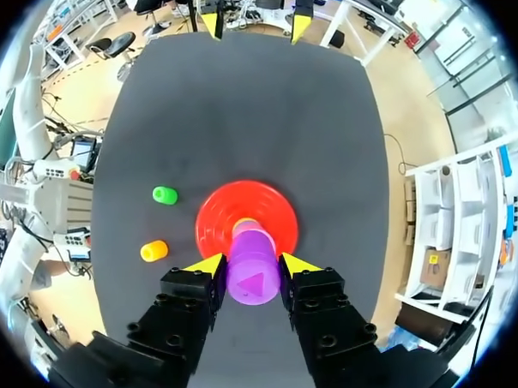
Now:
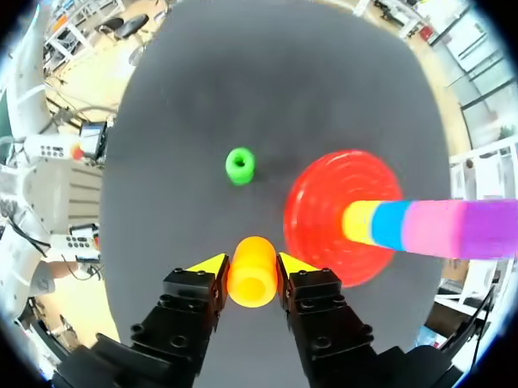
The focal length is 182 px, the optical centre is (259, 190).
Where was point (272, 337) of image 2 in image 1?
hidden
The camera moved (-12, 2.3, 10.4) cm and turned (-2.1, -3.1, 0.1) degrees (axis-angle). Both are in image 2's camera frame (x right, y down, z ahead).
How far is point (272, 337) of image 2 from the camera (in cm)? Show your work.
In image 1: hidden, so can't triangulate
Depth ≈ 18.9 cm
